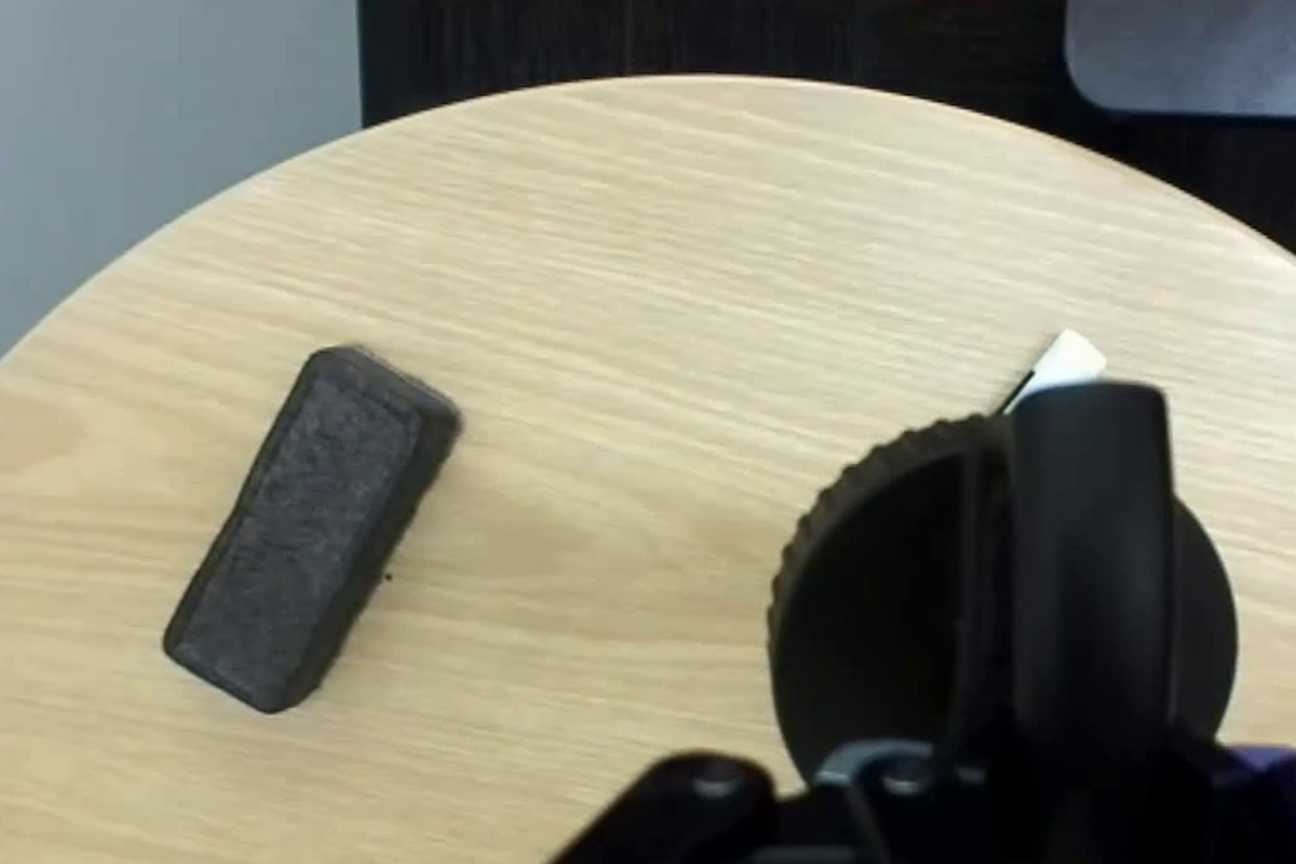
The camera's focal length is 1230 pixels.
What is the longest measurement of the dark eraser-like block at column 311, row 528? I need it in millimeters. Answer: ~129 millimeters
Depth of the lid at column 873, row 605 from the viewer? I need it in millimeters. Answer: ~187 millimeters
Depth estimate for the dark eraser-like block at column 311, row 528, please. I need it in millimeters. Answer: ~420 millimeters
